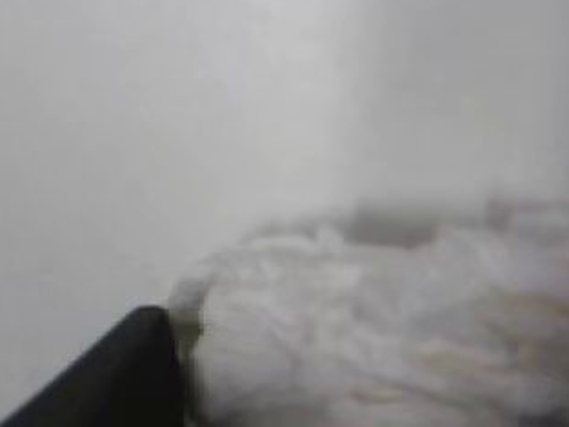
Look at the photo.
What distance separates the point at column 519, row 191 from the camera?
119 mm.
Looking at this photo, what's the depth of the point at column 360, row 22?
119 mm.
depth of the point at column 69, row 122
130 mm.
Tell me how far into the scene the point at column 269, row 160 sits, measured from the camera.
126 mm.
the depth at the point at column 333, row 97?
122 mm.
